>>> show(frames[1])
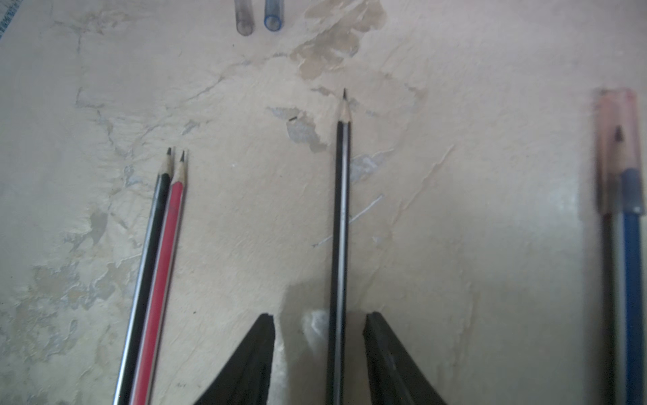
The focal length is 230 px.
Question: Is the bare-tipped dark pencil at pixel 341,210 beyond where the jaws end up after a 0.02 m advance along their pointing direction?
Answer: Yes

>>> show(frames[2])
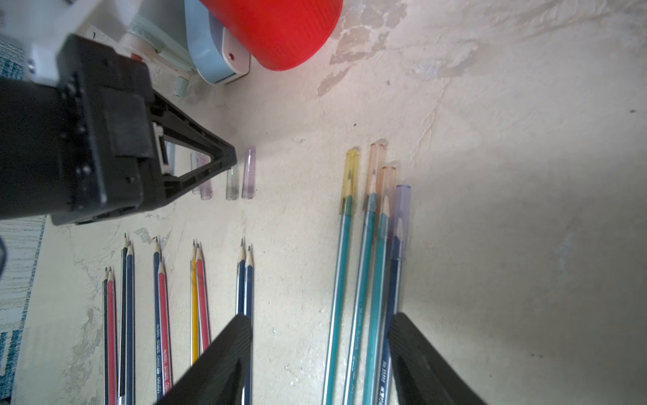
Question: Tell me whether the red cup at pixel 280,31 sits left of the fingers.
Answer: Yes

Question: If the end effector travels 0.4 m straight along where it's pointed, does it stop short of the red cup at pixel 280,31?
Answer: No

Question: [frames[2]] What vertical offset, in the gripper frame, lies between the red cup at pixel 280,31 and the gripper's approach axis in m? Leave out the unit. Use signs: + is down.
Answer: -0.122

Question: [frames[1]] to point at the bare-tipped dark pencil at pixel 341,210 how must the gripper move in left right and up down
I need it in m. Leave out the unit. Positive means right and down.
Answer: (+0.010, -0.035)

